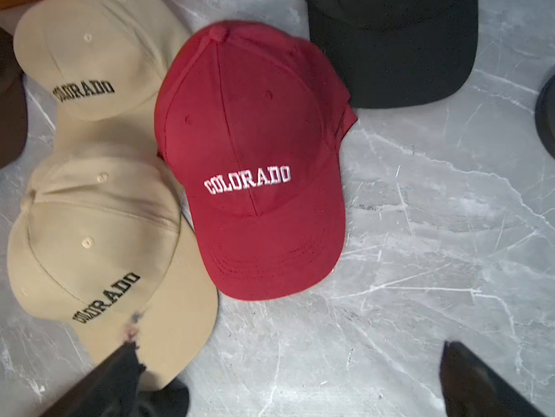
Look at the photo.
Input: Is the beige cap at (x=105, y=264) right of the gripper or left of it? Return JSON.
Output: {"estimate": "left"}
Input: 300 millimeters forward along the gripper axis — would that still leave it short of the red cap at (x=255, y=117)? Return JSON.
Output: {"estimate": false}
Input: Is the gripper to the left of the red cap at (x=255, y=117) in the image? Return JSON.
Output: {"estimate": false}
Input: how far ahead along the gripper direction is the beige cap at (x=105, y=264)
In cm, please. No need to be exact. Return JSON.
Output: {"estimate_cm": 17}
